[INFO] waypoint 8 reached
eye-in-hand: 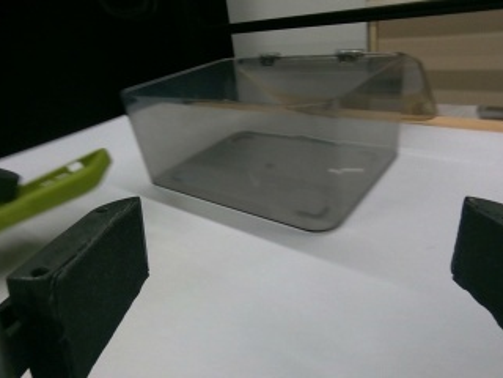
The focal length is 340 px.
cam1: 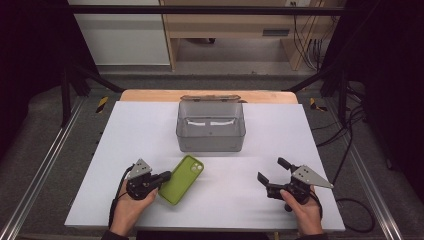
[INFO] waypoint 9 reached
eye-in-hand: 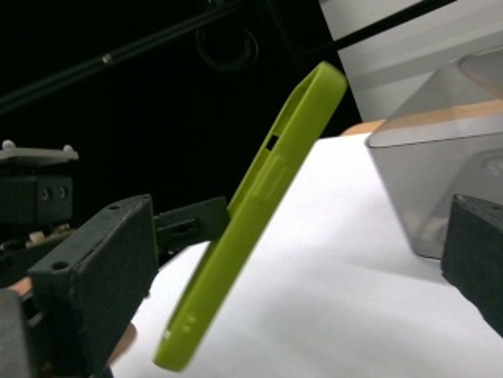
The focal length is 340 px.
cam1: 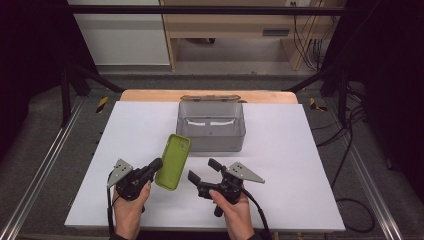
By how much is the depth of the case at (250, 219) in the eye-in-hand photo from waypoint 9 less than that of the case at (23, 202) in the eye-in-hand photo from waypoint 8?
3 in.
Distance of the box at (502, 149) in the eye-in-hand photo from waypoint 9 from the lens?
About 7 in.
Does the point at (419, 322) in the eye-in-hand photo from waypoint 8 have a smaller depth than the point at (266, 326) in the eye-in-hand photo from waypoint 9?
Yes.
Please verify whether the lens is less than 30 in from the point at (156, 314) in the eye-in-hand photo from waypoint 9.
Yes.
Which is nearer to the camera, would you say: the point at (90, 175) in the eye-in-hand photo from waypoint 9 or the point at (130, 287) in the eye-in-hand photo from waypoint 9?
The point at (130, 287) in the eye-in-hand photo from waypoint 9.
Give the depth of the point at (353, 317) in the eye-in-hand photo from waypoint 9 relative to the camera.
About 9 in.
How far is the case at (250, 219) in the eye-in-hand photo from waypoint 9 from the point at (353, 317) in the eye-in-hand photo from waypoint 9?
About 5 in.
